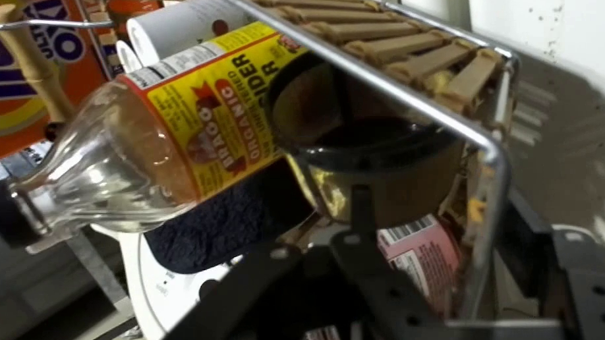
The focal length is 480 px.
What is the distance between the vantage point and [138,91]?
8.26 inches

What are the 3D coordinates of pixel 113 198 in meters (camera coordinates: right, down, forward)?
(-0.080, 0.012, 0.215)

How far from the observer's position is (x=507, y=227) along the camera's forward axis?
0.155m

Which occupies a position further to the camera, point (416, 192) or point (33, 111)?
point (33, 111)

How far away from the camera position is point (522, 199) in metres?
0.147

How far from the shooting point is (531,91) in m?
0.244

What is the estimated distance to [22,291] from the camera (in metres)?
1.000

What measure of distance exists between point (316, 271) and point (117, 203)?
126mm

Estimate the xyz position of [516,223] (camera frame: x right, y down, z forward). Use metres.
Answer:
(0.067, 0.017, 0.146)

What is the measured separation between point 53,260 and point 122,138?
0.927 m

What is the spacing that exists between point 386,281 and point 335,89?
0.453 feet

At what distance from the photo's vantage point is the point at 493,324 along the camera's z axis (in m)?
0.094

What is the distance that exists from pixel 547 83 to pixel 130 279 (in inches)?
19.63

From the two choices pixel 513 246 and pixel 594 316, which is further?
pixel 513 246

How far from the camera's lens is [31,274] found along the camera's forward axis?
1009 millimetres

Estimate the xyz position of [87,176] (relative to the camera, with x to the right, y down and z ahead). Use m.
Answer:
(-0.089, 0.003, 0.211)

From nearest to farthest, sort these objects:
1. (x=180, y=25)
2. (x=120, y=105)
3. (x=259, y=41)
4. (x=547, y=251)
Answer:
1. (x=547, y=251)
2. (x=120, y=105)
3. (x=259, y=41)
4. (x=180, y=25)

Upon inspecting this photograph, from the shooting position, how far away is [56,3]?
0.418 metres

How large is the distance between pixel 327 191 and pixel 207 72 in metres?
0.089

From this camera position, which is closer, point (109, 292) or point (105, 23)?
point (105, 23)

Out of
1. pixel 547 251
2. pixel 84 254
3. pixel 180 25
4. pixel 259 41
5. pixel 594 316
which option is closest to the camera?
pixel 594 316

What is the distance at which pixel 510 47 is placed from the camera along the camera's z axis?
241 millimetres

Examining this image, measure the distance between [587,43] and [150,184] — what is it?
0.208m
